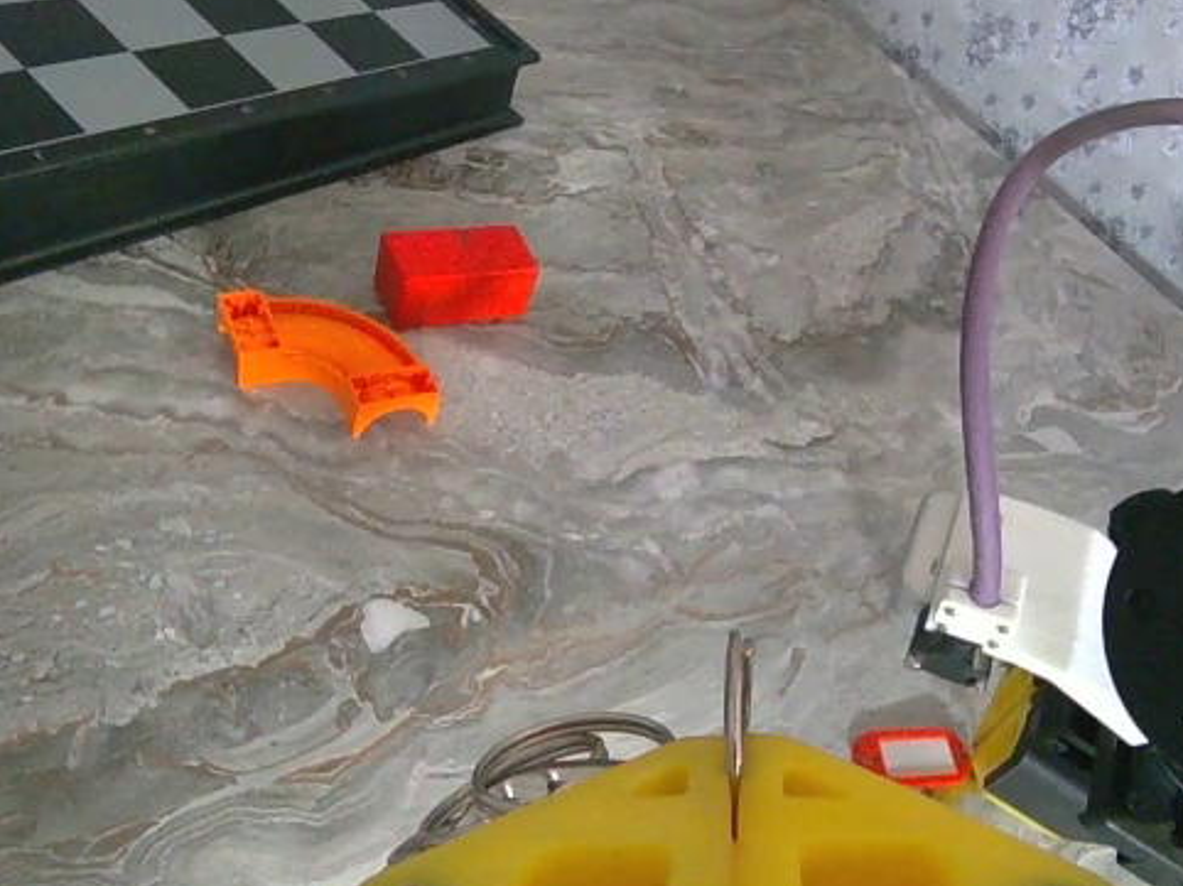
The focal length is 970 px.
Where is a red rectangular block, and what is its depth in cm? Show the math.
Position in the image: (440, 273)
Edges: (376, 281), (537, 269)
Apparent size = √((537 - 376)² + (281 - 269)²) = 161 px
Actual size ≈ 6.6 cm
Depth = focal length × actual size / apparent size = 970 × 6.6 / 161 = 39.8 cm
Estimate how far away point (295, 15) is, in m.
0.44
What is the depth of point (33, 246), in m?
0.35
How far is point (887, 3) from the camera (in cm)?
84.0
